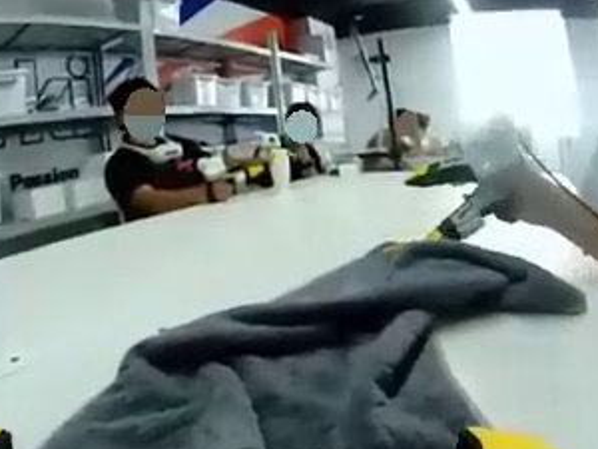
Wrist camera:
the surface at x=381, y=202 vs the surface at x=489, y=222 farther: The surface at x=381, y=202
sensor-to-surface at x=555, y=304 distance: 356 millimetres
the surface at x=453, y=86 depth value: 5313 millimetres
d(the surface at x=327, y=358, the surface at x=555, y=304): 240 millimetres
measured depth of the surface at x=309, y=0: 4635 millimetres
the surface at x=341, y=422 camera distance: 223 millimetres
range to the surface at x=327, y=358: 305 millimetres
